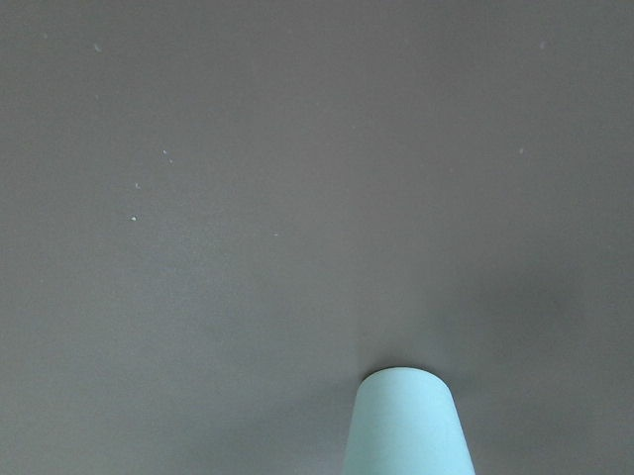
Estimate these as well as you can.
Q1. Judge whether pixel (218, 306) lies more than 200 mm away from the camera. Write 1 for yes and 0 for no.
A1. 1

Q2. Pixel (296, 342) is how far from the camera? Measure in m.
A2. Somewhere near 0.275 m.

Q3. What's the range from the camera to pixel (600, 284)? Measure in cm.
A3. That's 22.8 cm.

